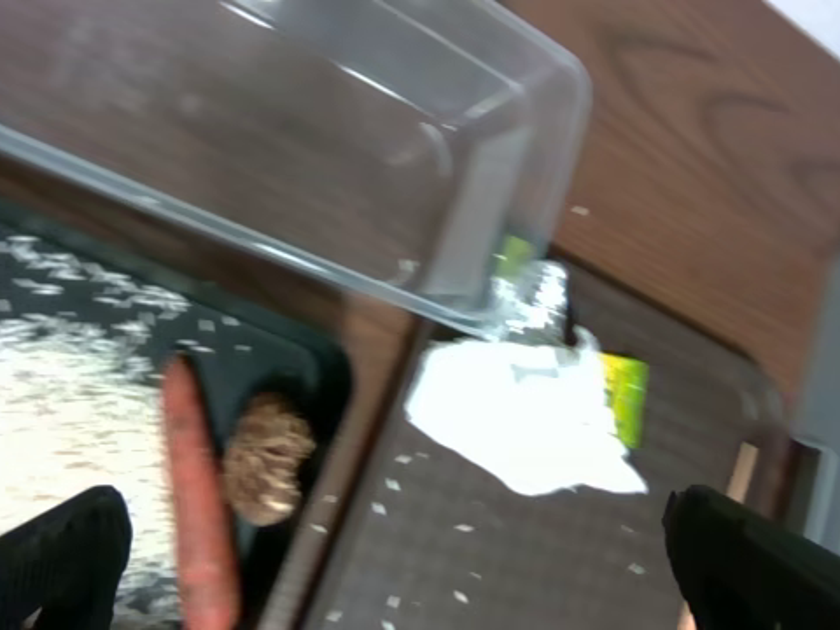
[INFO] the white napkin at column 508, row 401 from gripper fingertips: 22.7 centimeters
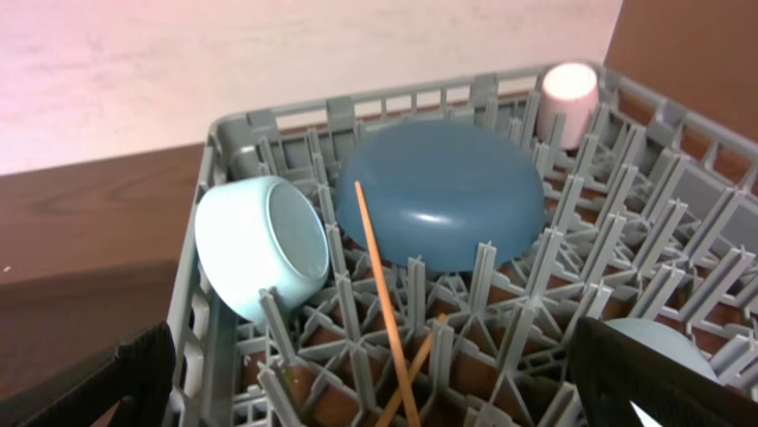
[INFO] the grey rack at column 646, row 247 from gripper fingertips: 35.0 centimeters
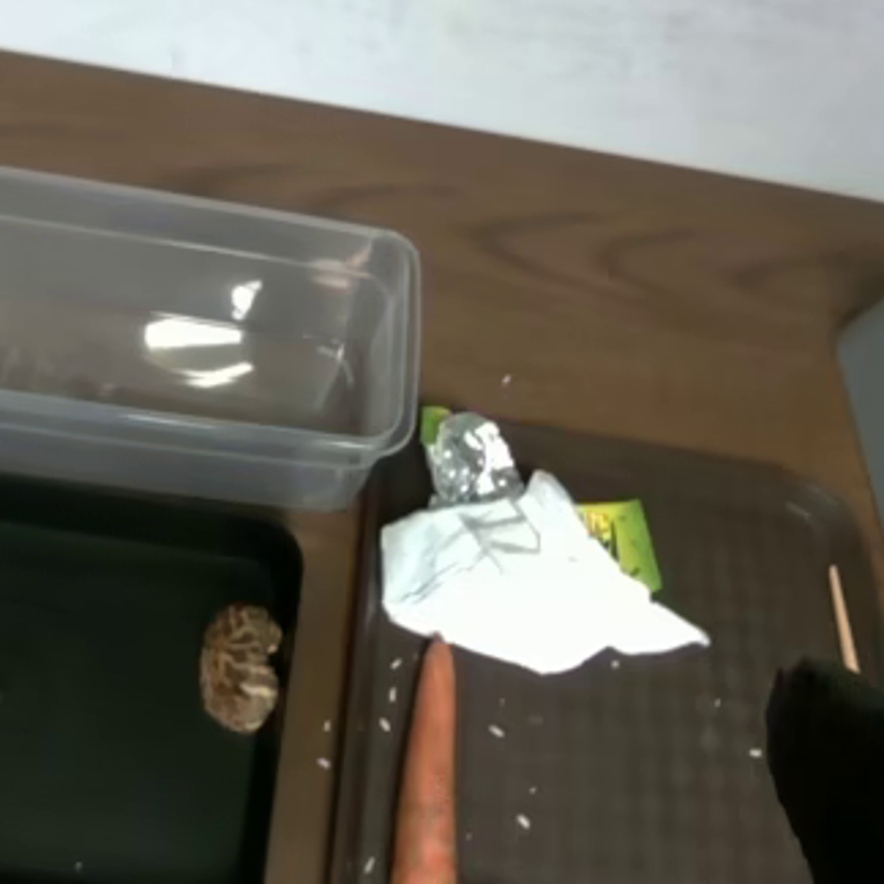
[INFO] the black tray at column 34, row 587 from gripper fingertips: 38.6 centimeters
